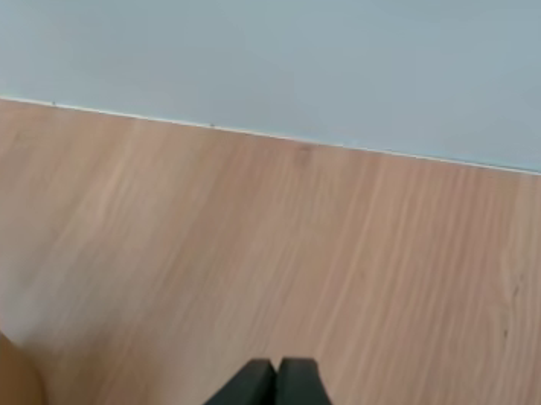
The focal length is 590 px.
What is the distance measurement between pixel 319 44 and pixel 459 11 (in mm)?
76

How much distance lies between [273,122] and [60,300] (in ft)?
0.548

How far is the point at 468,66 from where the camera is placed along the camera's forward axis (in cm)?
27.1

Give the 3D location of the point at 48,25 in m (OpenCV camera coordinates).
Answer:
(-0.133, -0.107, 0.379)

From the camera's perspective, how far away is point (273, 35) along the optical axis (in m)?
0.307

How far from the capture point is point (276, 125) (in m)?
0.377

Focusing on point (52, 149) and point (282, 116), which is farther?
point (52, 149)

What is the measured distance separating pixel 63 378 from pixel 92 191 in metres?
0.128

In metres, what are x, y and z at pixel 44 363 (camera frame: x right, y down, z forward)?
(-0.125, 0.090, 0.345)

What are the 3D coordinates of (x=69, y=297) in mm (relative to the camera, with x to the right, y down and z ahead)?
(-118, 57, 365)

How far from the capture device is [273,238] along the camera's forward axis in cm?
34.5

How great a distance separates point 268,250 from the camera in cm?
34.1

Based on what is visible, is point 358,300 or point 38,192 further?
point 38,192

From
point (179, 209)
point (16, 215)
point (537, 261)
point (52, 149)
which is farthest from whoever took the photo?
point (52, 149)

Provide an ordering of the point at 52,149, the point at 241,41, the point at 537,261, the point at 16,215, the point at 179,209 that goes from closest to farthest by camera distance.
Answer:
the point at 537,261
the point at 241,41
the point at 179,209
the point at 16,215
the point at 52,149

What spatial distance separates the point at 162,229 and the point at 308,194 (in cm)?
9.3

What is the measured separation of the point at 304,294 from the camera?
0.319 meters

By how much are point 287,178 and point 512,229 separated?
138 millimetres

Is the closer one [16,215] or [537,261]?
[537,261]

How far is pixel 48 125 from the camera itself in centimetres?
46.0

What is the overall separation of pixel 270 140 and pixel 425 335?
6.54 inches

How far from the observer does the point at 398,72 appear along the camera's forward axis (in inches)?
11.56

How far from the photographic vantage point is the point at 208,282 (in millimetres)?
342
